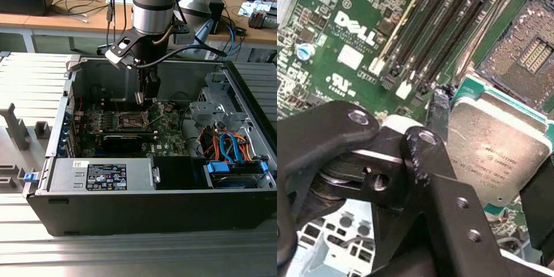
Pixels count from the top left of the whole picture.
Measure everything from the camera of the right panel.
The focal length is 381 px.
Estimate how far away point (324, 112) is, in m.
0.100
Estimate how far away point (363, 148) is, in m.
0.105
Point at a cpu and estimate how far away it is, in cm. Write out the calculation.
Pixel: (499, 151)
Endpoints: (448, 122), (534, 174)
Span in pixels = √((534 - 448)² + (174 - 122)²) = 100 px
Actual span ≈ 4.0 cm
Depth = focal length · actual span / span in pixels = 381 · 4.0 / 100 = 15.2 cm
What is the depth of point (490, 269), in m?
0.073
